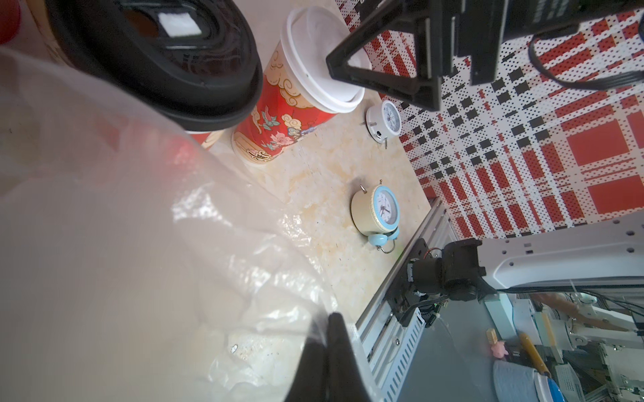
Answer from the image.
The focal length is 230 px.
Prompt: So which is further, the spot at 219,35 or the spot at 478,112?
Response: The farther one is the spot at 478,112.

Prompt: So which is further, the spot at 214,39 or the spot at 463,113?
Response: The farther one is the spot at 463,113.

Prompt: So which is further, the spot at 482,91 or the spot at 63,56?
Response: The farther one is the spot at 482,91.

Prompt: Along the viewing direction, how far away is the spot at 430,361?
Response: The depth is 450 mm.

